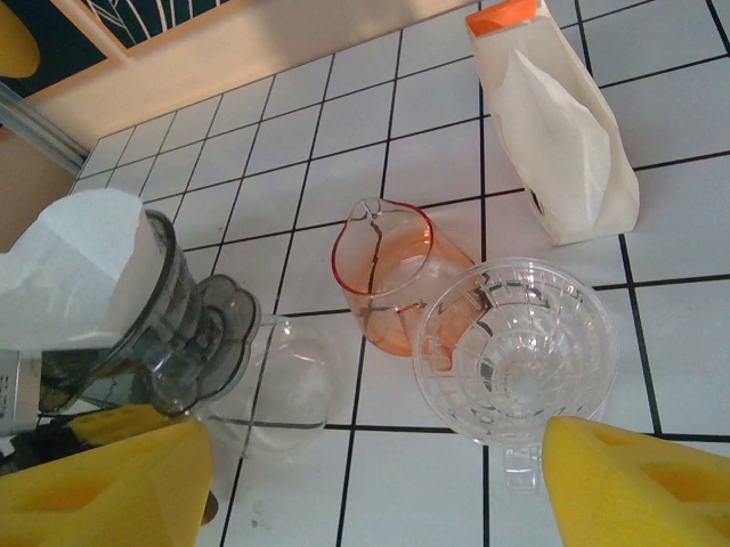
With the white coffee filter seen at (80, 262) and the orange pitcher seen at (388, 274) compared, the object at the greater distance from the fingertips is the orange pitcher.
In the frame, the orange pitcher seen at (388, 274) relative to the smoky grey dripper seen at (171, 331) is on the right.
versus the smoky grey dripper seen at (171, 331), the orange pitcher seen at (388, 274) in camera depth: farther
